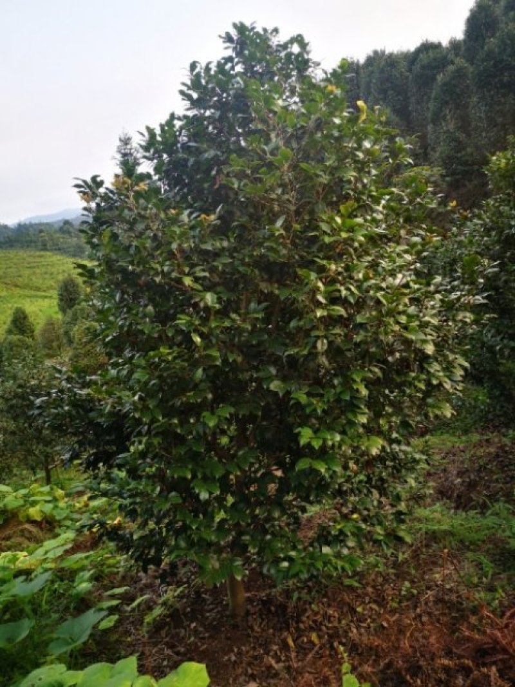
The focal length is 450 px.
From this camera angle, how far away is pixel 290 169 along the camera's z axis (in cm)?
291

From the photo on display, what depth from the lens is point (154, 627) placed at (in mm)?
3646

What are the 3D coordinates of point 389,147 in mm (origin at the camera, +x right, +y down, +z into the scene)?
(977, -1453, 3361)

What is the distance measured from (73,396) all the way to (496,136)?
22244 millimetres

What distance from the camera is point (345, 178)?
9.07 ft

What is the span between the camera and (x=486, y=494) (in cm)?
521

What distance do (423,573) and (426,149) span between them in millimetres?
24537

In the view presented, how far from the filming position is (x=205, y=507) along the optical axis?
2.96 metres

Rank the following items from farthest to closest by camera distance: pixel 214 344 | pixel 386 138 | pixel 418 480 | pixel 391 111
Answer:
pixel 391 111 > pixel 418 480 > pixel 386 138 > pixel 214 344

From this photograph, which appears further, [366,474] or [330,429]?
[366,474]

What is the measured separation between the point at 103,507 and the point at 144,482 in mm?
3521

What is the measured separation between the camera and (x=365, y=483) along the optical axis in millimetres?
3451

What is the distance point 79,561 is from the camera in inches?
173

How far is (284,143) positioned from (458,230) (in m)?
3.68

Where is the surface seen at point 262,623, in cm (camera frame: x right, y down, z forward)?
(4, 219, 354)

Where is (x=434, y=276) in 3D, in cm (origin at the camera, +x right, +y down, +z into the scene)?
(133, -50, 340)

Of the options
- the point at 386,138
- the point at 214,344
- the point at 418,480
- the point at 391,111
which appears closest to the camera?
the point at 214,344

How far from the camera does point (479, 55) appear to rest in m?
19.9

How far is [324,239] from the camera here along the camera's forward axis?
2.57 m

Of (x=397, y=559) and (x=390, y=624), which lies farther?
(x=397, y=559)

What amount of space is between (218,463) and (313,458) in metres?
0.60

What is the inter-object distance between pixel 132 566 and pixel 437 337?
295 centimetres
